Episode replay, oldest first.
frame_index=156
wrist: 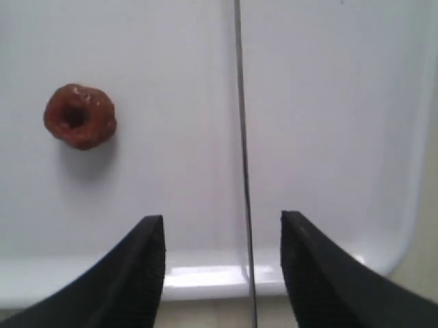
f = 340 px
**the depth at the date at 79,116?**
12.4 cm.

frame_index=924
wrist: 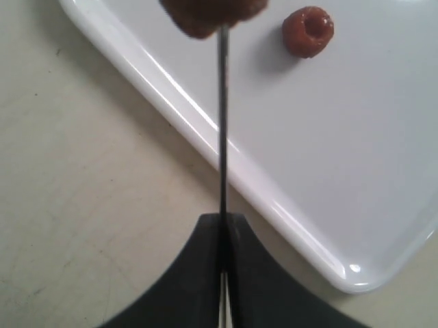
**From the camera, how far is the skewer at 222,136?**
18.3 cm.

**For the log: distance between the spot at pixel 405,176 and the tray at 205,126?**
13.4 cm.

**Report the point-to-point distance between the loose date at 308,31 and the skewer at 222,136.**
7.0 cm.

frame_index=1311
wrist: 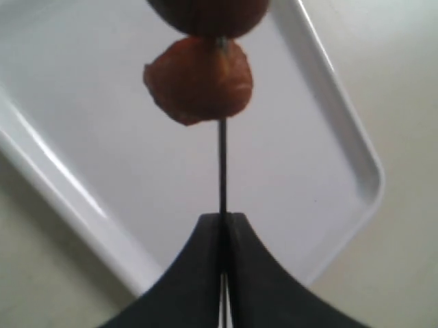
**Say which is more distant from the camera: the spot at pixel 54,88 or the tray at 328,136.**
The tray at 328,136.

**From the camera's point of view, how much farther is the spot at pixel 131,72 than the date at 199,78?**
10.3 cm.

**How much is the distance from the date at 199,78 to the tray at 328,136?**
19.1 cm.

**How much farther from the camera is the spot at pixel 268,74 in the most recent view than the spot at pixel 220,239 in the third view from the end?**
7.1 cm.

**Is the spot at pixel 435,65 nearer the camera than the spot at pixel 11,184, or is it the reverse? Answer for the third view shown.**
The spot at pixel 11,184.

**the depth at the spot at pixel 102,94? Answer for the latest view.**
18.4 cm.

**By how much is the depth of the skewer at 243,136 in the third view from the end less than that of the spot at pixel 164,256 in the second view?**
3.7 cm.

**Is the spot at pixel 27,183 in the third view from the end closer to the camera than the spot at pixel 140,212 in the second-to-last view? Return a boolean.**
True

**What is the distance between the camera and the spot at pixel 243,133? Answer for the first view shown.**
14.9 cm.

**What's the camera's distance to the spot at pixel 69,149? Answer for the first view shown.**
14.3 cm.

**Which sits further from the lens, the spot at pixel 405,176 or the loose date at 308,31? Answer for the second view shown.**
The spot at pixel 405,176.

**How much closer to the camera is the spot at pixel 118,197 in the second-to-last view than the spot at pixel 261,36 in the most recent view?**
4.7 cm.

